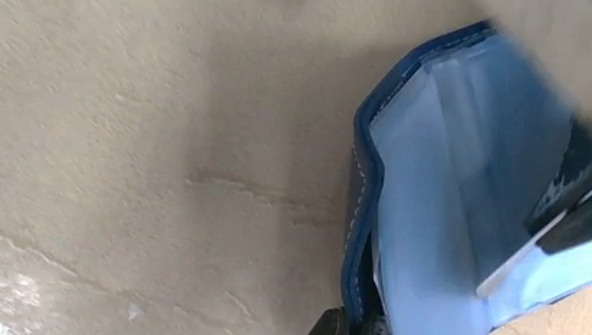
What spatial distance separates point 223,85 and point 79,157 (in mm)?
41

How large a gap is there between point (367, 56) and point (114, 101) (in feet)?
0.229

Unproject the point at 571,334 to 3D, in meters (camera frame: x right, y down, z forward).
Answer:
(0.108, 0.065, 0.225)

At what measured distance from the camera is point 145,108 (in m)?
0.169

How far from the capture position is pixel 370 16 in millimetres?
180

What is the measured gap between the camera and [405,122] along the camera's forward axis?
0.179 metres

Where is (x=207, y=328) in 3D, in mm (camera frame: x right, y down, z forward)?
(-25, 48, 184)

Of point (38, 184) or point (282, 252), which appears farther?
point (282, 252)

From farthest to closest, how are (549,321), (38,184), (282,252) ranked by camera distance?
1. (549,321)
2. (282,252)
3. (38,184)

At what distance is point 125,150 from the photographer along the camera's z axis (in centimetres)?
16.9

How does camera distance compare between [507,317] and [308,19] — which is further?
[507,317]

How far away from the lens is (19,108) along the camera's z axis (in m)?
0.161

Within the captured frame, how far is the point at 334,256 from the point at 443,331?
0.140 feet

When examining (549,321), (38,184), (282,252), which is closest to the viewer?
(38,184)

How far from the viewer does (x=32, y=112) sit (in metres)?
0.162

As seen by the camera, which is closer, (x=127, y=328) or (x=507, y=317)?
(x=127, y=328)

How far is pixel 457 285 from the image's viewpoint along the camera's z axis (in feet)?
0.624

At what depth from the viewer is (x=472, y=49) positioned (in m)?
0.182

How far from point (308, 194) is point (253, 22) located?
0.050m

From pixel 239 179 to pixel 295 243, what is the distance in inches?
1.04

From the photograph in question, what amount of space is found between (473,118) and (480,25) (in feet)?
0.091

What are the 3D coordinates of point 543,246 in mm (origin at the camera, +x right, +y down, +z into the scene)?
(71, 22, 167)

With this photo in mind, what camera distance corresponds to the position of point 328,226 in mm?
188
